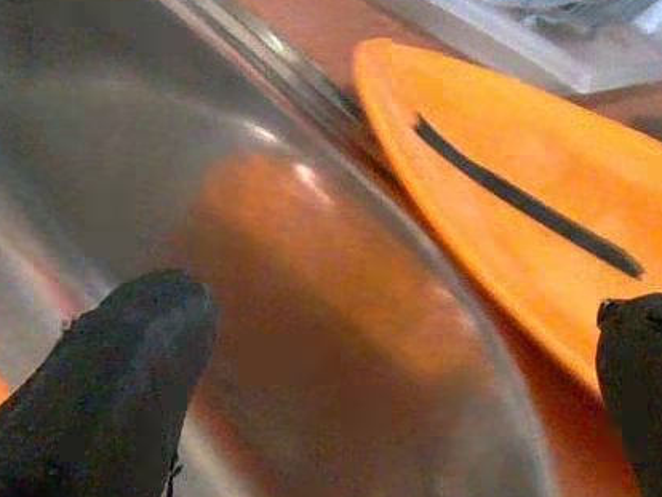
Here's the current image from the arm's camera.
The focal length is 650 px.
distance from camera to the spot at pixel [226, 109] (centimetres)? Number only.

22.4

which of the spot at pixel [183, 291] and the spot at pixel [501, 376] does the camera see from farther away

spot at pixel [501, 376]

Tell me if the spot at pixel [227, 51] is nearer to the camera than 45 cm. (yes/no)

Yes

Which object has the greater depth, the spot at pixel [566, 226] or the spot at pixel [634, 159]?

spot at pixel [634, 159]

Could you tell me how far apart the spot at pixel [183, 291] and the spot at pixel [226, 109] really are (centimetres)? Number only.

14.3

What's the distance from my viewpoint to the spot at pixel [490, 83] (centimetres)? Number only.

25.3

